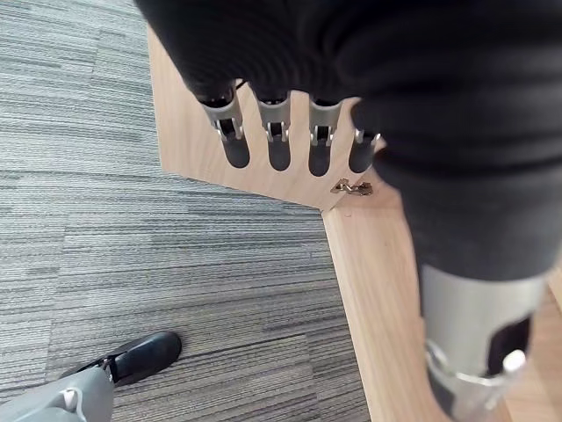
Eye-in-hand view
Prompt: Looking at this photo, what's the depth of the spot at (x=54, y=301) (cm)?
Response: That's 47.0 cm.

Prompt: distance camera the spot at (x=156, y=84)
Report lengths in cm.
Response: The spot at (x=156, y=84) sits about 39.3 cm away.

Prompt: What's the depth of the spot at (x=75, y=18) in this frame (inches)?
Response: It's about 28.7 in away.

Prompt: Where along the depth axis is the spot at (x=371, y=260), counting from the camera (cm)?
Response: Approximately 62.3 cm.

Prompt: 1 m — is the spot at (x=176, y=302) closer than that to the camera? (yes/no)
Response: Yes

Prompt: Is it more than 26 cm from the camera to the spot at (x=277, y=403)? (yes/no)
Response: Yes

